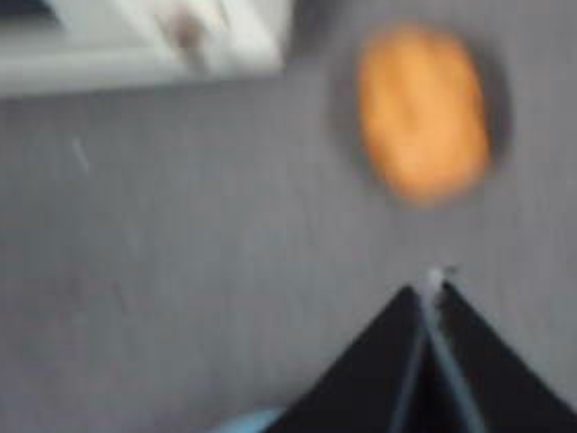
Seen from the camera, pixel column 301, row 174 lies at a depth of 48.9 cm.
The z-distance from the camera to pixel column 423, row 349 is 11.1 cm.
The camera sees pixel column 73, row 269 at a depth of 50.6 cm.
The distance from the camera to pixel column 299, row 355 is 44.9 cm.
Looking through the camera, pixel column 106, row 401 is about 47.1 cm away.
In camera coordinates, pixel column 516, row 54 has a depth of 47.6 cm.
Taking depth into account, pixel column 301, row 174 and pixel column 106, row 401 are 14.2 cm apart.
Straight-line distance, pixel column 516, row 54 to pixel column 73, row 269: 25.5 cm.
